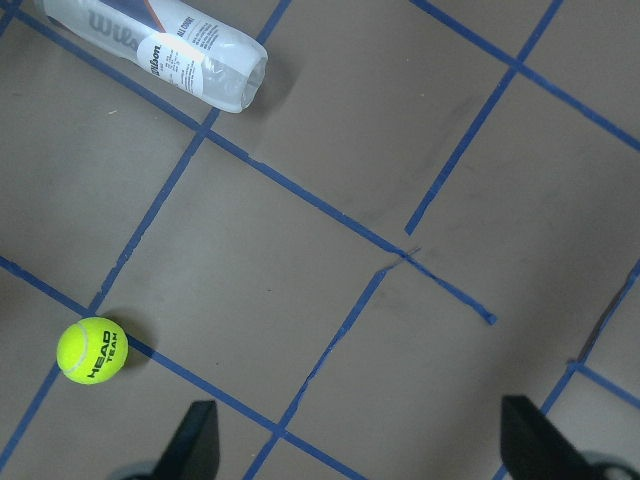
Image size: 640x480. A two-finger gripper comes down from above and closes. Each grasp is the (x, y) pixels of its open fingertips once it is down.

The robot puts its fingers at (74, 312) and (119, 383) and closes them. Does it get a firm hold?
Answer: Yes

